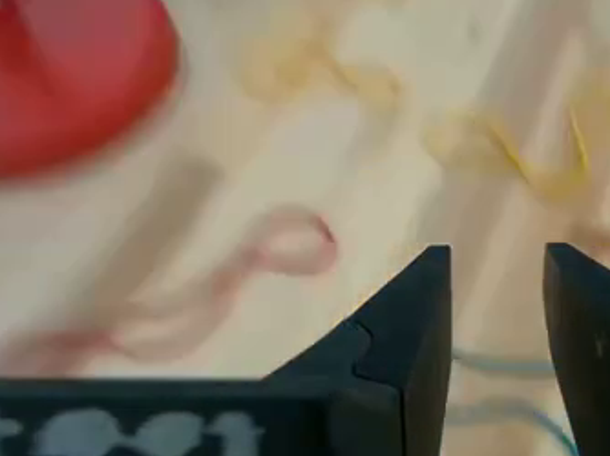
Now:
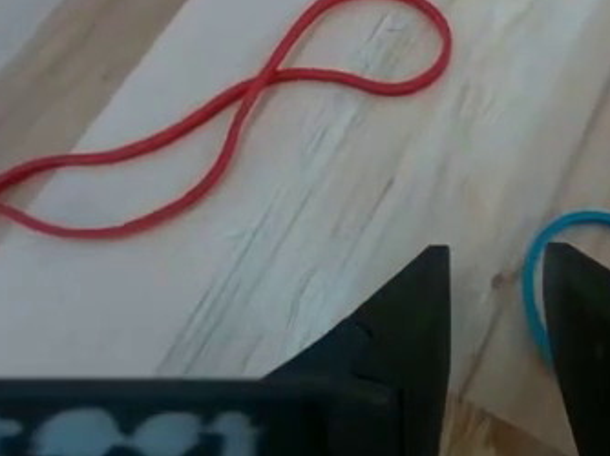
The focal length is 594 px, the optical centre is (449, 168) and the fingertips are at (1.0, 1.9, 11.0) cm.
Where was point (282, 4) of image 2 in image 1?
[243, 229]
